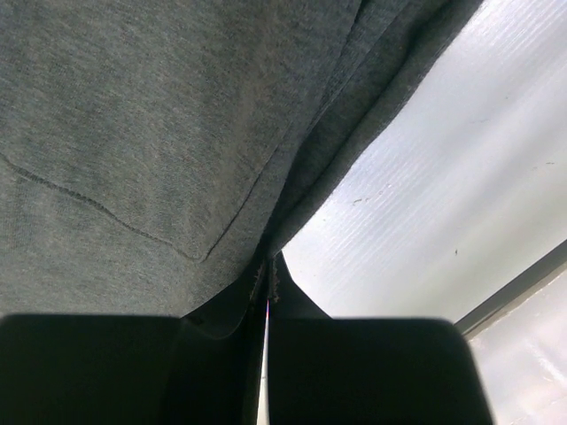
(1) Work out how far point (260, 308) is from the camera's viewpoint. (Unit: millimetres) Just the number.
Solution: 85
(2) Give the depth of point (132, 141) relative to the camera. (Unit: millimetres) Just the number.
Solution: 138
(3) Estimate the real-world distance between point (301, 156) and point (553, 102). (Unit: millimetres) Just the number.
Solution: 123
